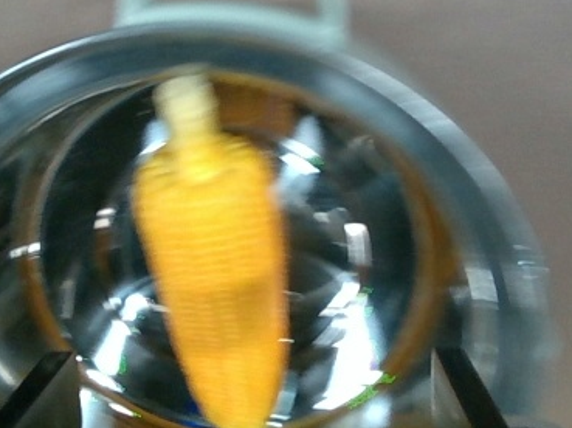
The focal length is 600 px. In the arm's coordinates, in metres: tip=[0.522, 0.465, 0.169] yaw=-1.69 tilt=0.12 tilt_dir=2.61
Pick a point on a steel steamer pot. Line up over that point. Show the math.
Steel steamer pot: at (3, 259)
Spot straight below the gripper: (279, 235)
Offset right in the picture ≈ -0.120 m
Offset up in the picture ≈ -0.011 m
Picture right, in the arm's axes = (cos(yaw), sin(yaw)) = (cos(-1.69), sin(-1.69)) = (-0.119, -0.993)
Picture up, in the arm's axes = (-sin(yaw), cos(yaw)) = (0.993, -0.119)
Move = offset right * picture right + offset up * picture up = -0.120 * (-0.119, -0.993) + (-0.011) * (0.993, -0.119) = (0.003, 0.120) m
Target = tip + move = (0.522, 0.465) + (0.003, 0.120) = (0.525, 0.585) m
Length of the move = sqrt(0.003^2 + 0.120^2) = 0.120 m
Lined up already (within 0.02 m)? 0.120 >= 0.02, so no
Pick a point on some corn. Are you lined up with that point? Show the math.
Corn: at (206, 210)
Spot straight below the gripper: (279, 235)
Offset right in the picture ≈ -0.026 m
Offset up in the picture ≈ 0.017 m
Picture right, in the arm's axes = (cos(yaw), sin(yaw)) = (cos(-1.69), sin(-1.69)) = (-0.119, -0.993)
Picture up, in the arm's axes = (-sin(yaw), cos(yaw)) = (0.993, -0.119)
Move = offset right * picture right + offset up * picture up = -0.026 * (-0.119, -0.993) + 0.017 * (0.993, -0.119) = (0.020, 0.024) m
Target = tip + move = (0.522, 0.465) + (0.020, 0.024) = (0.542, 0.489) m
Length of the move = sqrt(0.020^2 + 0.024^2) = 0.031 m
Lined up (within 0.02 m)? 0.031 >= 0.02, so no
